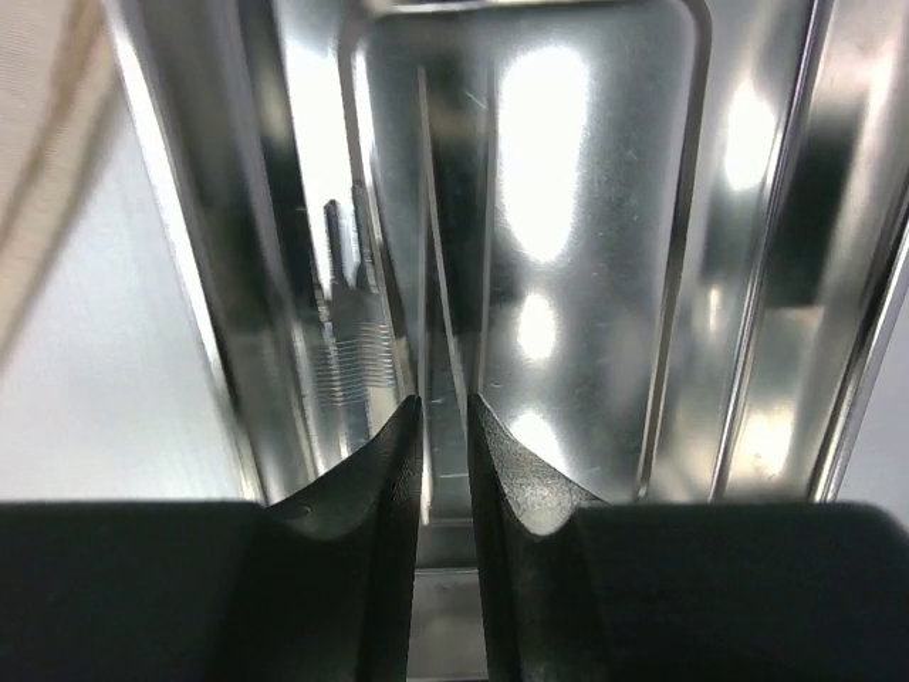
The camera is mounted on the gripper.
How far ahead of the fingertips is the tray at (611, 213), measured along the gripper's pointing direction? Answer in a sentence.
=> It's 0.046 m.
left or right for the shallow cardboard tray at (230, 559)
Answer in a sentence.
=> I can't spot any shallow cardboard tray.
